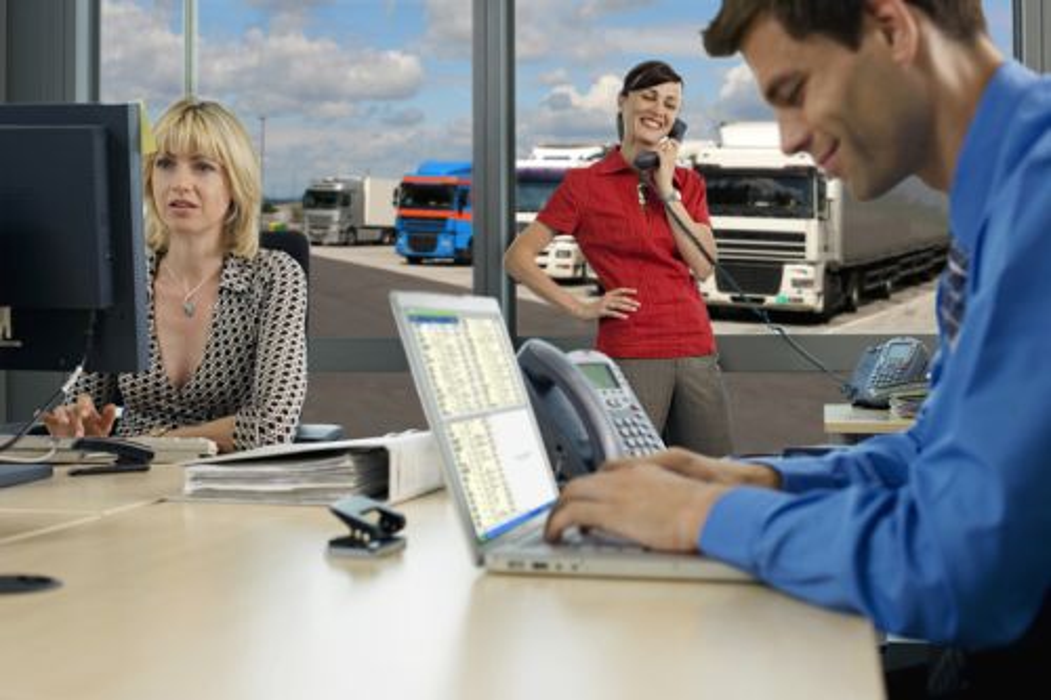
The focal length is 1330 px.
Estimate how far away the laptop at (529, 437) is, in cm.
133.4
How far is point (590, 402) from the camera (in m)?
1.66
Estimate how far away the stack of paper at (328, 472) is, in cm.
177.4
